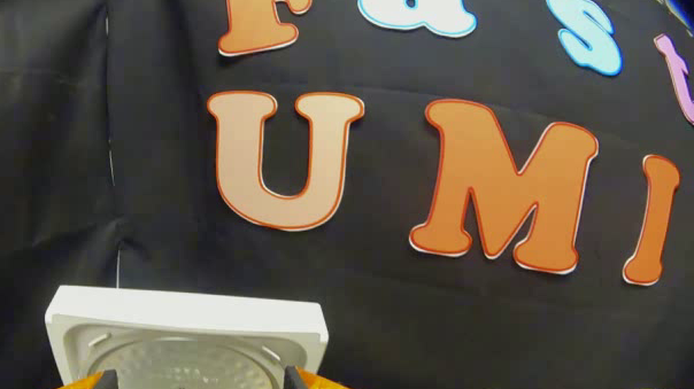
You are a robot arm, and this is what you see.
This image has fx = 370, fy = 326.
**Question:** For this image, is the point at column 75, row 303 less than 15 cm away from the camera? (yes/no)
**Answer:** No

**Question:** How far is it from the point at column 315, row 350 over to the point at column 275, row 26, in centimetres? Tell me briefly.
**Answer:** Looks like 75.1 cm.

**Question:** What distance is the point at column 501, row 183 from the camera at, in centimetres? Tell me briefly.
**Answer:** 67.1 cm, roughly.

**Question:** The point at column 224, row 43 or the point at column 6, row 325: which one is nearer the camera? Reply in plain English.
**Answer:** The point at column 6, row 325, by the look of it.

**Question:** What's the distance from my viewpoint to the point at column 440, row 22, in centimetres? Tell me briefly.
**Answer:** 68.6 cm or so.

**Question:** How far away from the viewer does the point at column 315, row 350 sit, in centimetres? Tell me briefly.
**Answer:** The depth is 29.4 cm.

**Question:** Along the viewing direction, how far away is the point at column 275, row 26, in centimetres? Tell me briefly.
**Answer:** About 75.3 cm.

